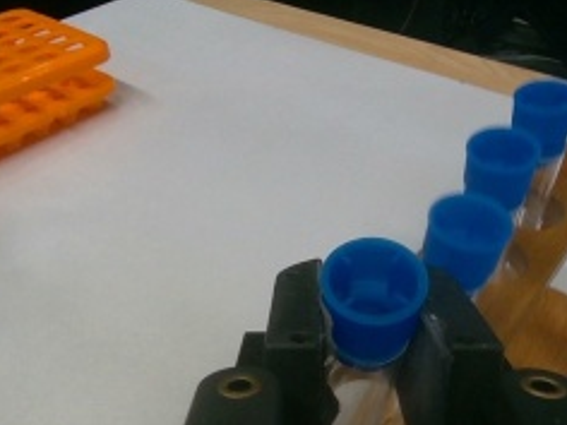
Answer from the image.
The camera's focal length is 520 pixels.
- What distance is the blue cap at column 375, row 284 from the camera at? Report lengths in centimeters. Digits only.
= 8.6
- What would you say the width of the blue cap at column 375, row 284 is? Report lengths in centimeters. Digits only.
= 1.6
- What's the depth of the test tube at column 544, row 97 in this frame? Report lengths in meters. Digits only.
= 0.137
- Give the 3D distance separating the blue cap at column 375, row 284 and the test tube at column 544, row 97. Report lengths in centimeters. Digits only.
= 8.8
